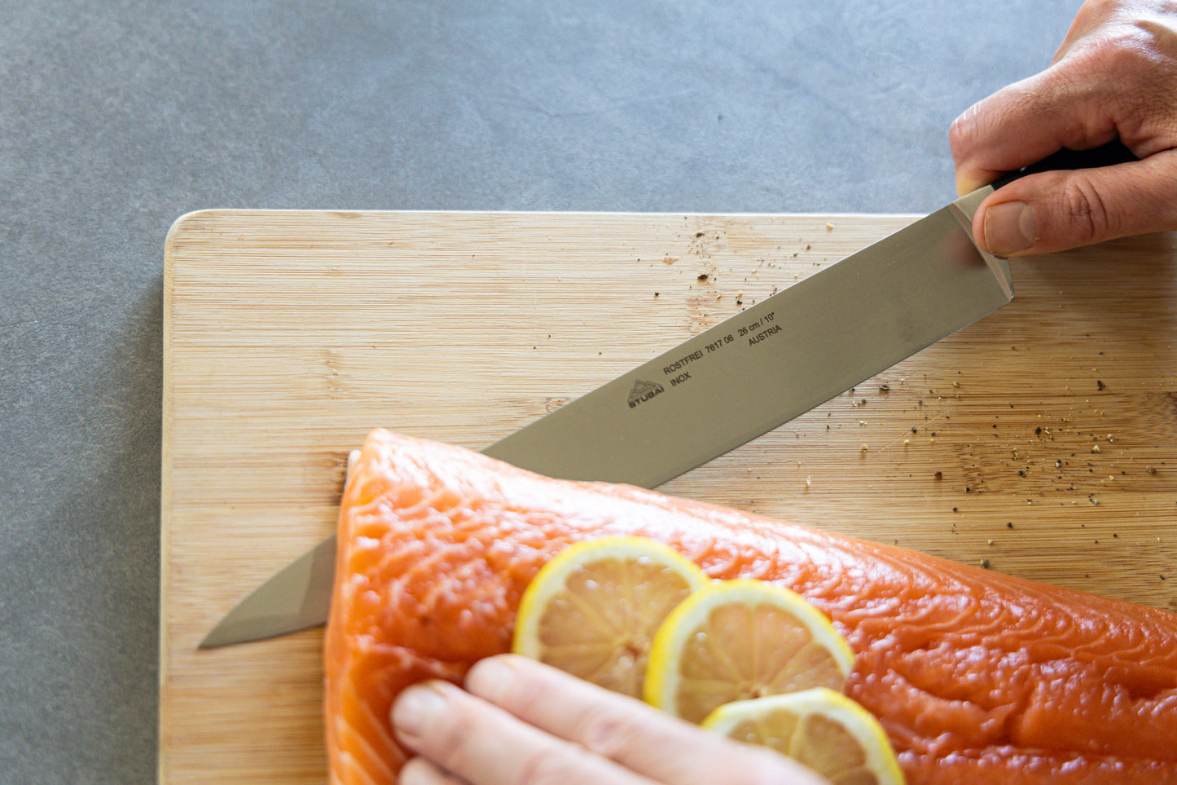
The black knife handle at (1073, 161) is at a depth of 280 millimetres.
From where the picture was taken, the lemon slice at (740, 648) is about 220 millimetres away.
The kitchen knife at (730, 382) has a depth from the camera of 272 millimetres.
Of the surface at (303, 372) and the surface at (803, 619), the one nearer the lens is the surface at (803, 619).
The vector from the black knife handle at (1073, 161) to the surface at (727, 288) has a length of 112 millimetres.
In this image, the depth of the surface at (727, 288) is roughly 297 millimetres.
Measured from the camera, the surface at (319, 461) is 278 millimetres away.
